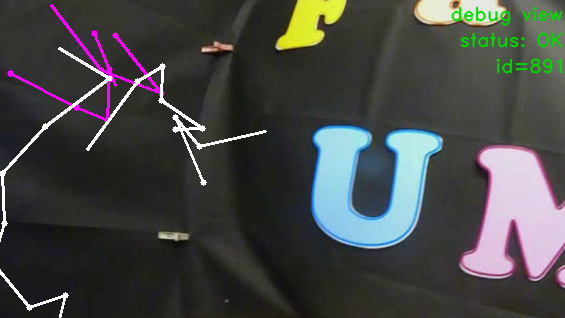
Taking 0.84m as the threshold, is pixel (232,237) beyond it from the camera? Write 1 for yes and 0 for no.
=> 1
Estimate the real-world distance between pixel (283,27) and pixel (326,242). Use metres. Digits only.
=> 0.85
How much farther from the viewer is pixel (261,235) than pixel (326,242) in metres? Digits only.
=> 0.17
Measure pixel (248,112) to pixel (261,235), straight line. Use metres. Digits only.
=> 0.46
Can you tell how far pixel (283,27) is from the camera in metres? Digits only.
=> 1.19
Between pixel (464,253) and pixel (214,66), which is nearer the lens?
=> pixel (464,253)
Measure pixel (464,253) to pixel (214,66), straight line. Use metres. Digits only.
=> 1.16
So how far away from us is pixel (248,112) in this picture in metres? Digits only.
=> 1.18
